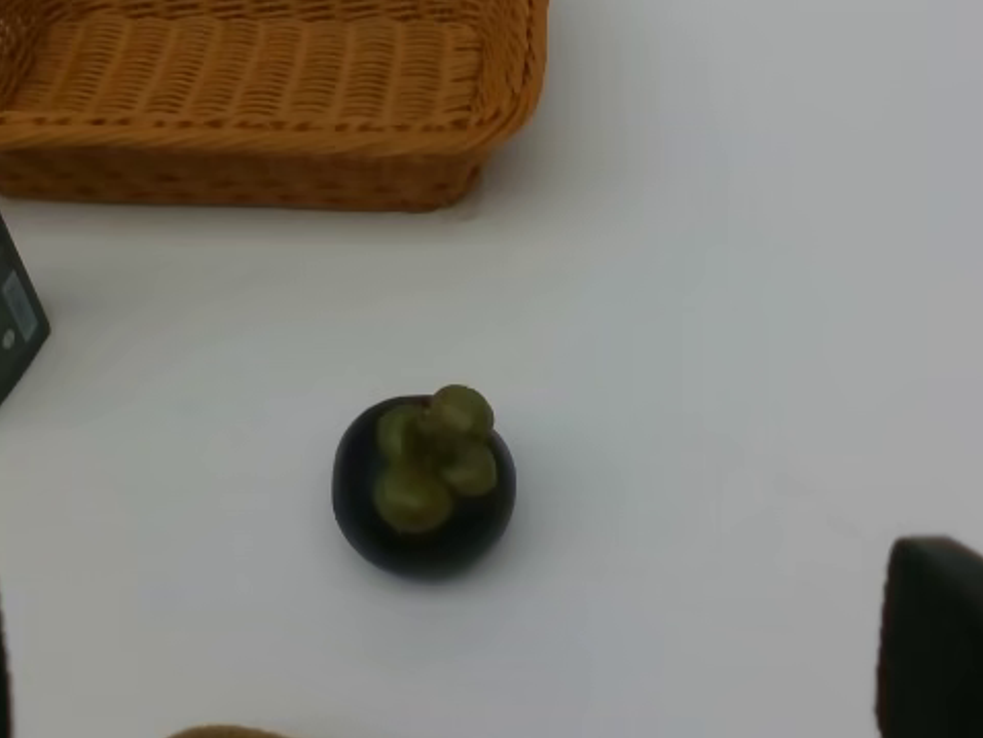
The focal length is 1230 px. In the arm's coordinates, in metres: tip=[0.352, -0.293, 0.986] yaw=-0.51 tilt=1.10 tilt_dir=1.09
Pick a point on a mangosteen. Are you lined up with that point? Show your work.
Mangosteen: pixel (424, 482)
Where the gripper would land if it went straight down: below the picture
Offset right in the picture ~ -0.011 m
Offset up in the picture ~ 0.162 m
Picture right, in the arm's axes = (cos(yaw), sin(yaw)) = (cos(-0.51), sin(-0.51)) = (0.873, -0.488)
Picture up, in the arm's axes = (-sin(yaw), cos(yaw)) = (0.488, 0.873)
Move = offset right * picture right + offset up * picture up = -0.011 * (0.873, -0.488) + 0.162 * (0.488, 0.873) = (0.069, 0.147) m
Target = tip + move = (0.352, -0.293) + (0.069, 0.147) = (0.421, -0.146) m
Distance to move = sqrt(0.069**2 + 0.147**2) = 0.162 m
Lined up (within 0.02 m)? 0.162 >= 0.02, so no
